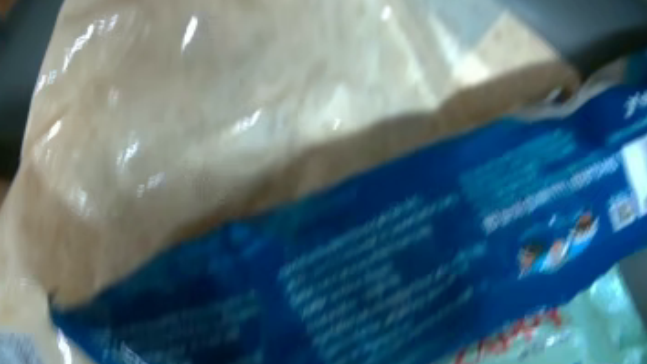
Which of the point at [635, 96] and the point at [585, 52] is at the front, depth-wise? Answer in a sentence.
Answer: The point at [635, 96] is closest.
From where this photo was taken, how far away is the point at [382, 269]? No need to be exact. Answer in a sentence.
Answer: The point at [382, 269] sits about 14 centimeters away.
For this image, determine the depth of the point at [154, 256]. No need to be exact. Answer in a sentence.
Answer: The point at [154, 256] sits about 14 centimeters away.
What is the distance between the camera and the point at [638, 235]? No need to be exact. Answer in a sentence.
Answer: It's about 15 centimeters away.
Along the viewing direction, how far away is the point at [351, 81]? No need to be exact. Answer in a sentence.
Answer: It's about 16 centimeters away.
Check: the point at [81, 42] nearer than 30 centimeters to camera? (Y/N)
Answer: Y.
